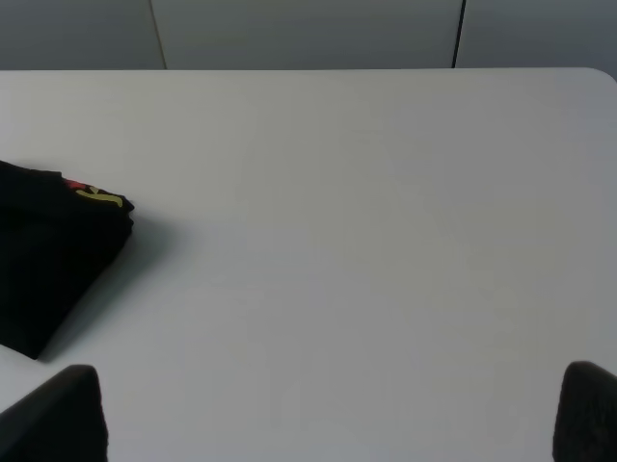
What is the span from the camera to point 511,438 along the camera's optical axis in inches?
14.86

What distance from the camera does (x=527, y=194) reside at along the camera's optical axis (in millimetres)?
530

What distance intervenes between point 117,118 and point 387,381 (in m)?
0.397

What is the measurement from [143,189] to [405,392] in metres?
0.299

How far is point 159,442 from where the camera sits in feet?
1.248

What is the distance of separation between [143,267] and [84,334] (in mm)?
71

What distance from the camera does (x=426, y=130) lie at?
0.602 metres

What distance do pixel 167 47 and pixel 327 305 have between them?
18.90 inches

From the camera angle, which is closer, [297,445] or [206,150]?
[297,445]

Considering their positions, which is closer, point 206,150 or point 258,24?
point 206,150

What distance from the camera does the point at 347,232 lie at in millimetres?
501

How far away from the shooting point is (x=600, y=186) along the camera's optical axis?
0.536 metres

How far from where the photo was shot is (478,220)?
20.01 inches

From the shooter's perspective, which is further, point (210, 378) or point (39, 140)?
point (39, 140)

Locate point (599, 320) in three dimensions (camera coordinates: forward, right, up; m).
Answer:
(0.436, 0.212, -0.064)

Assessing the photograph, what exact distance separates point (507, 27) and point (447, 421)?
0.536 m

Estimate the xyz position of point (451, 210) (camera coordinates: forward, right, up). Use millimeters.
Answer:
(518, 124, 20)

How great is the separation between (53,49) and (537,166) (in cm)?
61.7

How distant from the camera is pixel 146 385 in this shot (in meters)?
0.407

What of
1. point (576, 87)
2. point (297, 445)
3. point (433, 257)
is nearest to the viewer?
point (297, 445)

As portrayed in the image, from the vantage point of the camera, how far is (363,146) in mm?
582

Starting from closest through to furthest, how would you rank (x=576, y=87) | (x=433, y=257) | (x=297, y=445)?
(x=297, y=445) → (x=433, y=257) → (x=576, y=87)

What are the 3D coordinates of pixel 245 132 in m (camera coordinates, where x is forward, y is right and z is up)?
(0.596, -0.066, 0.102)
